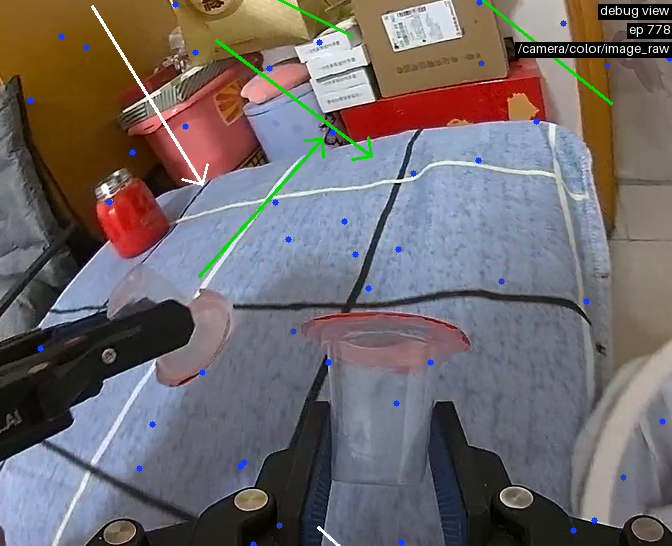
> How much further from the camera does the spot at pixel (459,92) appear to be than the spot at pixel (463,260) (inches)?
17.8 in
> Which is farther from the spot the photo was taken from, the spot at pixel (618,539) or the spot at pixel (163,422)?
the spot at pixel (163,422)
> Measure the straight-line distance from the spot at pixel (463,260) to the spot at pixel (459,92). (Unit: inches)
22.5 in
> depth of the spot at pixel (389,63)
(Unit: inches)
29.2 in
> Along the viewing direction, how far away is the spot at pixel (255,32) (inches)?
29.5 in
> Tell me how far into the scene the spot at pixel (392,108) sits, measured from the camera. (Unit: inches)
31.4 in
